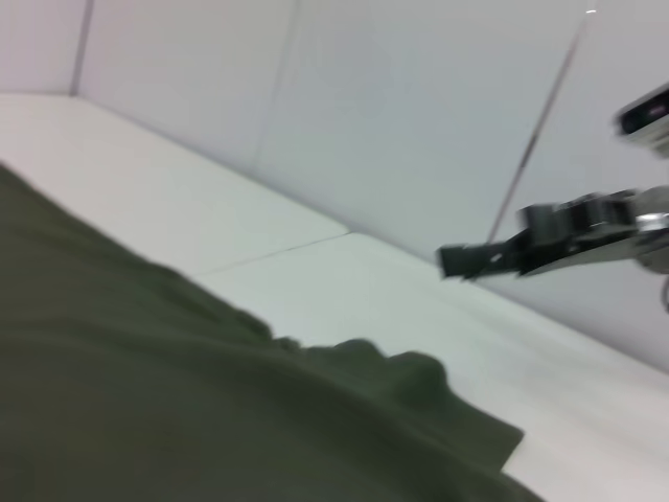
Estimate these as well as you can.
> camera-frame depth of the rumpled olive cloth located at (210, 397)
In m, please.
0.429
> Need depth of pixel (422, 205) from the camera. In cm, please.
86.9
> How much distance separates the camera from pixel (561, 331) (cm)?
78.5
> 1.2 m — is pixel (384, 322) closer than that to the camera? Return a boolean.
true
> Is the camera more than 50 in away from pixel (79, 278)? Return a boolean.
false
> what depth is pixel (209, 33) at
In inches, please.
38.6
